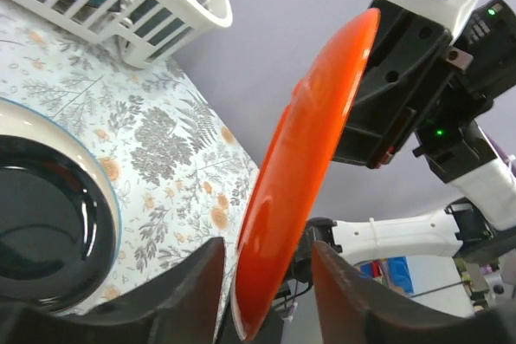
camera depth of the orange-red plate near (305, 141) ... 9.5 centimeters
the orange-red plate near (305, 141) left/right of gripper ... right
the black plate near (56, 219) along-axis offset from fingertips ... 9.7 centimeters
